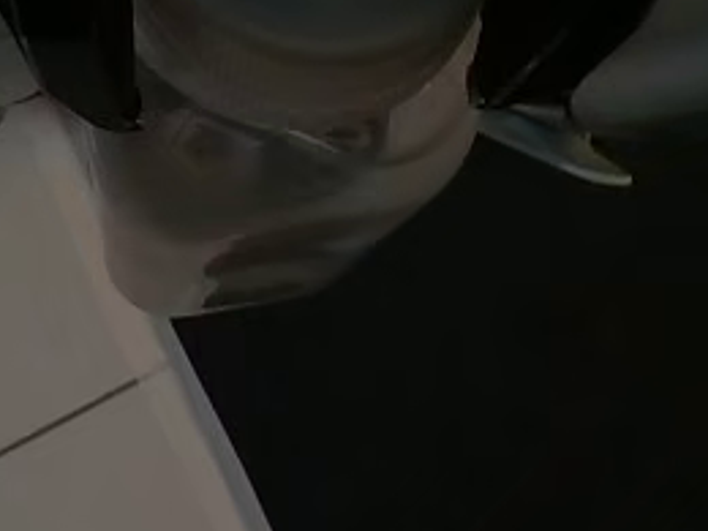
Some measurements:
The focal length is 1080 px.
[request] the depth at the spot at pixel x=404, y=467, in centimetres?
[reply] about 69.2 centimetres
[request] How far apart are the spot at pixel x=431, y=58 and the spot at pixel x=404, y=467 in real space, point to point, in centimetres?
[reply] about 61.6 centimetres
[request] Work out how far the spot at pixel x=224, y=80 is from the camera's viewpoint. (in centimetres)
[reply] about 9.3 centimetres
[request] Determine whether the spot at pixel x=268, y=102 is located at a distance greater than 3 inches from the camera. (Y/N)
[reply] Y
